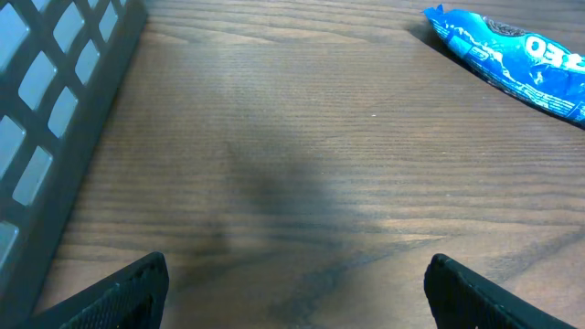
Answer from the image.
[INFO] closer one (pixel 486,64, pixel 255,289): pixel 255,289
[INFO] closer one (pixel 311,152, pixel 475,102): pixel 311,152
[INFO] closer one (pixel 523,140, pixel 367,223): pixel 367,223
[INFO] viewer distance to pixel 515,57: 9.3 inches
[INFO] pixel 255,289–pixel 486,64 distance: 9.8 inches
